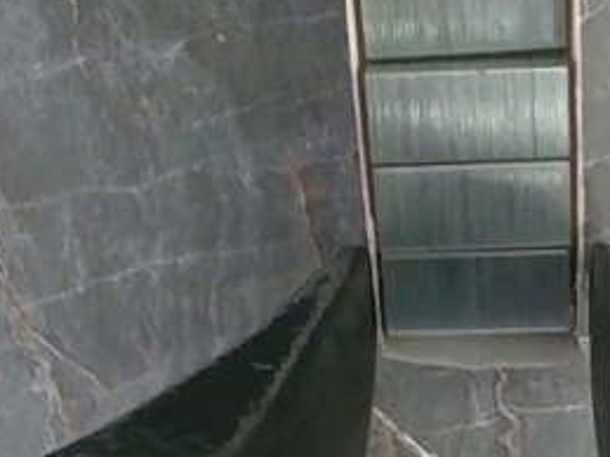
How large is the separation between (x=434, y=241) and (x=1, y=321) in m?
0.072

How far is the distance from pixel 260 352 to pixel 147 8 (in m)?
0.060

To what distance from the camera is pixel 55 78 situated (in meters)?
0.151

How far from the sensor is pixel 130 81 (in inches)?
5.87

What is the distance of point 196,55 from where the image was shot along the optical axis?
14.6cm

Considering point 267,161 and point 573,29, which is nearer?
point 573,29

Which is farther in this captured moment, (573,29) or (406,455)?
(406,455)

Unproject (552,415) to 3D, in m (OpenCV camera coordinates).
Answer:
(0.040, 0.030, 0.162)

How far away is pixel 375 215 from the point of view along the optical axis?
5.41 inches

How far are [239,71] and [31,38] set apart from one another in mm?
29

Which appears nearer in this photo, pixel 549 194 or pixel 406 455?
pixel 549 194

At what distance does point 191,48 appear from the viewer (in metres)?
0.146

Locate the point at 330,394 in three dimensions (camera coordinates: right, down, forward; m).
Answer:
(0.003, 0.016, 0.104)

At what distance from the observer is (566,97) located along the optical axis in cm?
12.7

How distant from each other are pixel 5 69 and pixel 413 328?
6.8 cm

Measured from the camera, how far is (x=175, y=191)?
0.156 metres

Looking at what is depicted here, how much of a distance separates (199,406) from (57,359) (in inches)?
3.30

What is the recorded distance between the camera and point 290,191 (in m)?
0.153

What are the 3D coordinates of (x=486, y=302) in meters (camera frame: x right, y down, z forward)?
(0.025, 0.010, 0.140)

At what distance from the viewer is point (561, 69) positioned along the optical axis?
0.125 metres
